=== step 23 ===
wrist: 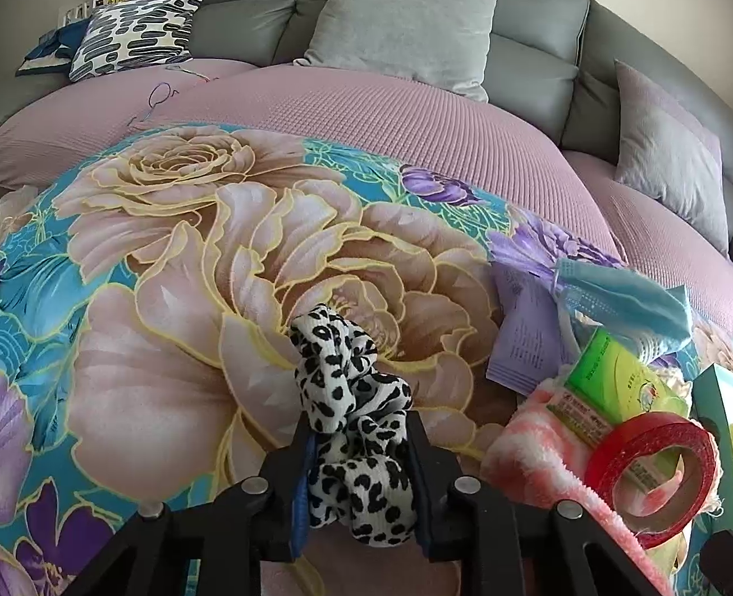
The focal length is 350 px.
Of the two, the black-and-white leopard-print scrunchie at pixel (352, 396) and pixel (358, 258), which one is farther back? Pixel (358, 258)
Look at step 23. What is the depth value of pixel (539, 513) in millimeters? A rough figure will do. About 65 mm
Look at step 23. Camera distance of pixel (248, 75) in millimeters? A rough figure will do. About 514 mm
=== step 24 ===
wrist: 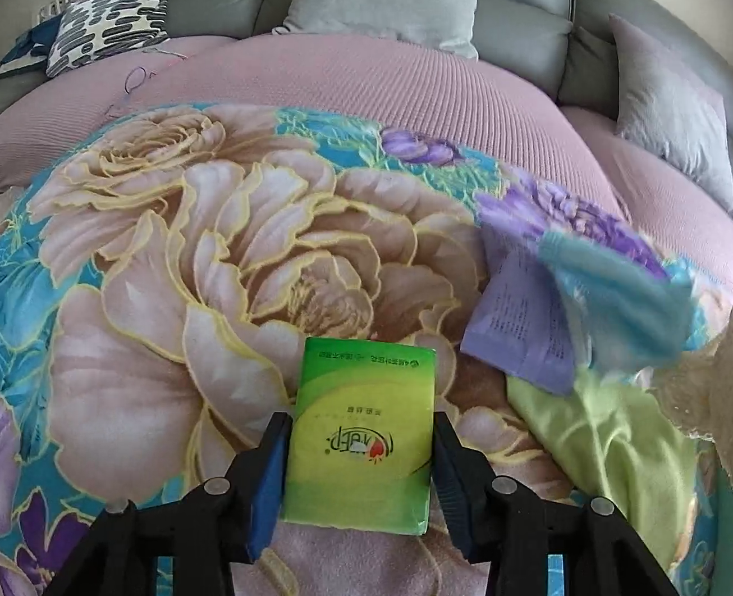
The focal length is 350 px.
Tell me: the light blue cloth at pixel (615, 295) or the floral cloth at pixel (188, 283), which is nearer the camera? The light blue cloth
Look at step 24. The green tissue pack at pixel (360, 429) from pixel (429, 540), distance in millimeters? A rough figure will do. About 55 mm
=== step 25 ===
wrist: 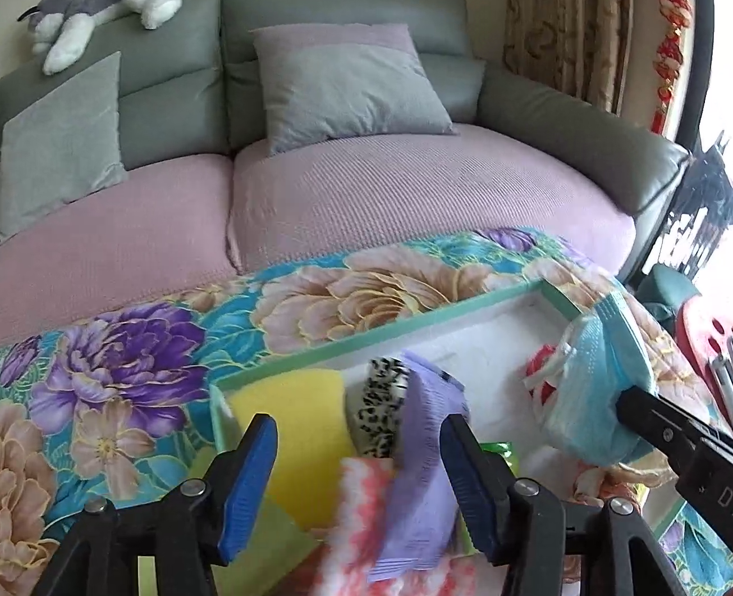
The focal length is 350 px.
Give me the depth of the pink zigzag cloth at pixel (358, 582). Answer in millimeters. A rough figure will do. About 111 mm
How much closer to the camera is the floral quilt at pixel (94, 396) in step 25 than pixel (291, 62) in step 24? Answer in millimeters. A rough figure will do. 172 mm
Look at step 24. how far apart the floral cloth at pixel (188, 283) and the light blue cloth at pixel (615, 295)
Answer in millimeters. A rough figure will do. About 197 mm
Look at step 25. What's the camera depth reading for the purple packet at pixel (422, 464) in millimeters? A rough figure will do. About 128 mm
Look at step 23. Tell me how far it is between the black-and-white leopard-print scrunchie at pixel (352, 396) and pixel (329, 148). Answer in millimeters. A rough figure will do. About 272 mm
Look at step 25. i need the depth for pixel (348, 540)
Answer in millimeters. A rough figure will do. About 112 mm
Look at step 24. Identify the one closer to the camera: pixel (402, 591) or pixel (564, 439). Pixel (402, 591)
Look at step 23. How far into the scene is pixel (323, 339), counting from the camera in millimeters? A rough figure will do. About 104 mm
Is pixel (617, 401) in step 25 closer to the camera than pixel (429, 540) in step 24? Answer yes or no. No
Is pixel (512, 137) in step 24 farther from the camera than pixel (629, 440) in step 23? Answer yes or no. Yes
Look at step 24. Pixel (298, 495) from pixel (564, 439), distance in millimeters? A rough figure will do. About 114 mm
